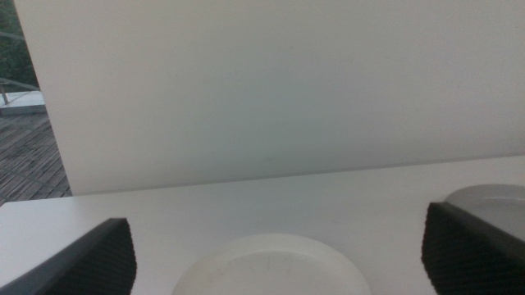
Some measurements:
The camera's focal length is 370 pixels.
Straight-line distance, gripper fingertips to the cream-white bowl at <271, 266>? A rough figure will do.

From the end effector fingertips to the cream-white bowl at <271, 266> it is 0.30 m.

